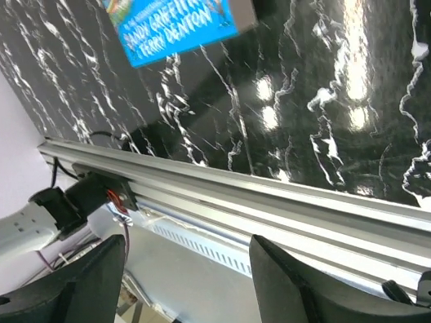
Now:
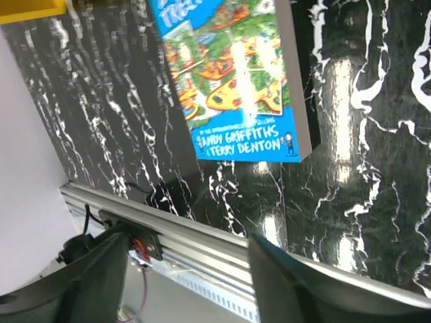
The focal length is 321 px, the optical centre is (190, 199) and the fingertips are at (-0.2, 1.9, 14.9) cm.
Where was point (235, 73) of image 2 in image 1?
out of view
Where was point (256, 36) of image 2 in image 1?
out of view
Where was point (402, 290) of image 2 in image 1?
[389, 204]
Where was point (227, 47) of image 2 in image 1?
out of view
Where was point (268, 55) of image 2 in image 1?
out of view
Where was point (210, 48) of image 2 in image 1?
out of view
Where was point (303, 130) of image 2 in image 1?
out of view
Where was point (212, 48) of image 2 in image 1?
out of view
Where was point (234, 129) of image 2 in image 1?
[156, 7]
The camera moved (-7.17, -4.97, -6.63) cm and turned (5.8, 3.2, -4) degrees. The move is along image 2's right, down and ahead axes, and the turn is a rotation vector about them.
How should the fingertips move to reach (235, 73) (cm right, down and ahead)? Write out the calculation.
Same point in image 1: out of view, so can't triangulate
Estimated depth ≈ 27.8 cm
Right of the camera = (x - centre x) · depth / focal length = (235 - 190) · 27.8 / 321 = 3.9 cm
Down from the camera = (y - centre y) · depth / focal length = (73 - 199) · 27.8 / 321 = -10.9 cm
From the fingertips = (right, down, depth) - fingertips = (3.9, -10.9, 27.8) - (-0.2, 1.9, 14.9) = (4.1, -12.8, 12.9) cm
Between the fingers? no
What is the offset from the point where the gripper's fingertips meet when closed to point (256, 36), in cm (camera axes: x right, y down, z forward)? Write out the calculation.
Same point in image 1: out of view, so can't triangulate
Estimated depth ≈ 24.7 cm
Right of the camera ≈ 5.2 cm
Down from the camera ≈ -12.7 cm
From the fingertips = (right, down, depth) - fingertips = (5.2, -12.7, 24.7) - (-0.2, 1.9, 14.9) = (5.4, -14.6, 9.8) cm
Between the fingers? no
